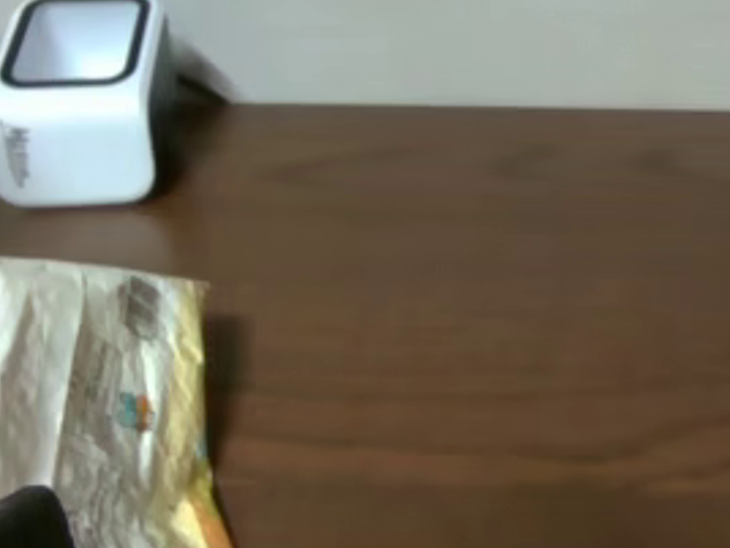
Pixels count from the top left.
Estimate how far from the lens pixel 597,451 is.
Answer:
319 millimetres
How do pixel 450,257 and pixel 12,342 compare, which is closer to the camera?
Answer:
pixel 12,342
I need to know which of pixel 360,205 and pixel 420,279 is farther from the camera.
Answer:
pixel 360,205
How much is the distance from pixel 80,222 to pixel 159,83?
Answer:
88 millimetres
Pixel 159,83: less than 300 millimetres from camera? Answer yes or no.
Answer:
no
